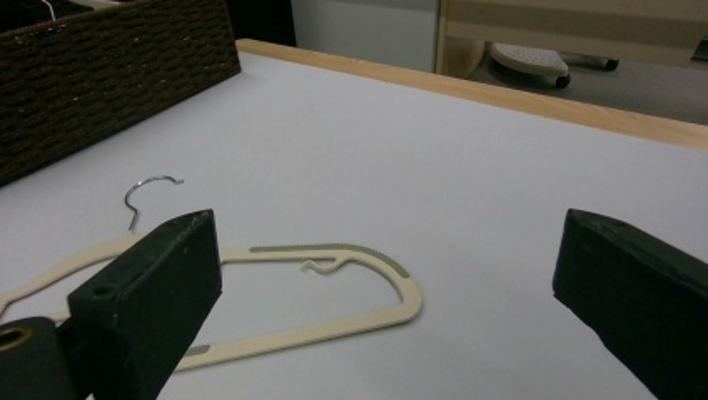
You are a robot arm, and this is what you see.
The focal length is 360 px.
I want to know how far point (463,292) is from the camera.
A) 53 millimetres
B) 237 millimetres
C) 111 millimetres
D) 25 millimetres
B
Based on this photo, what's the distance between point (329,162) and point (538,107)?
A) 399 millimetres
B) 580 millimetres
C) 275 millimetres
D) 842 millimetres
C
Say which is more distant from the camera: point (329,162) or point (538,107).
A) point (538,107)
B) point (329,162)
A
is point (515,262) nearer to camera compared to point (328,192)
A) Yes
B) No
A
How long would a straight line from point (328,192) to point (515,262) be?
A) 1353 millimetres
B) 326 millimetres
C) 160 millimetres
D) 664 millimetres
C
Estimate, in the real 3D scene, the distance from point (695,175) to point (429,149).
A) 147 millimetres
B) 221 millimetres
B
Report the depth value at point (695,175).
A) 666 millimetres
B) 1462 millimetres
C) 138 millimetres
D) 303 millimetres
D
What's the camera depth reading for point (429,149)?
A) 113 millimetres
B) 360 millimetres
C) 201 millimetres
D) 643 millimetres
B
